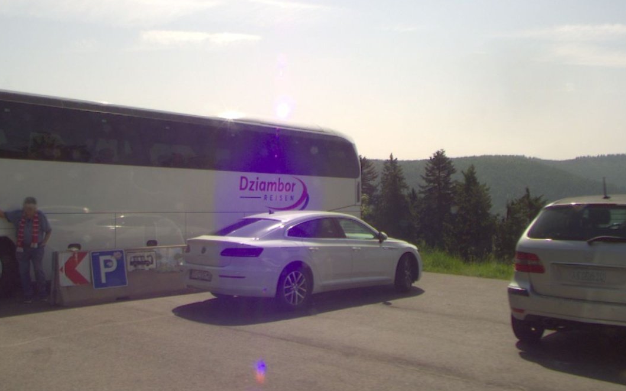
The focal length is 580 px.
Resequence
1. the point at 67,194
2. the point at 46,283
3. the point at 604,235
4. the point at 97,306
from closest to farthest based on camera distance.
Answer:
1. the point at 604,235
2. the point at 97,306
3. the point at 46,283
4. the point at 67,194

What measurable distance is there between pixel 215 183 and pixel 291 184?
234 centimetres

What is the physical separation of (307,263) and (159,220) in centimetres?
398

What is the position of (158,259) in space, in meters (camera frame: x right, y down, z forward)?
(-2.70, 1.08, 9.95)

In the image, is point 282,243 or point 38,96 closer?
point 282,243

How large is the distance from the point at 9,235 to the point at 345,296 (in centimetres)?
567

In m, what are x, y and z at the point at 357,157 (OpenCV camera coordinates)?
(1.18, -0.99, 16.00)

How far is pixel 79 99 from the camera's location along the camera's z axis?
10273 millimetres

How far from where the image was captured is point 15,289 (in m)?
10.2

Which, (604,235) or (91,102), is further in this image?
(91,102)

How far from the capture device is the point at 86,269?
895 centimetres

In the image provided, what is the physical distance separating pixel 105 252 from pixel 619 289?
7.20m

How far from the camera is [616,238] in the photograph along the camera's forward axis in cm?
626

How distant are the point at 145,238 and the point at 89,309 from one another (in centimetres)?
266

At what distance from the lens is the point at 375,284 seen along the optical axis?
9.94 m

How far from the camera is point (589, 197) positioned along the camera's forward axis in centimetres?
680

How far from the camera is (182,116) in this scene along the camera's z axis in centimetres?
1185

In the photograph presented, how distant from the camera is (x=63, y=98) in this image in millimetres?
10051

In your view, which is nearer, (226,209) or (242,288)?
(242,288)

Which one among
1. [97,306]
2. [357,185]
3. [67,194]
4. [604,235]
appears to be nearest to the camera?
[604,235]

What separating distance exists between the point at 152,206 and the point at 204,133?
2.02m

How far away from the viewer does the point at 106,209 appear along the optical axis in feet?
34.2

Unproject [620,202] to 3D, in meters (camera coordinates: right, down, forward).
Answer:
(3.09, 0.07, 6.12)
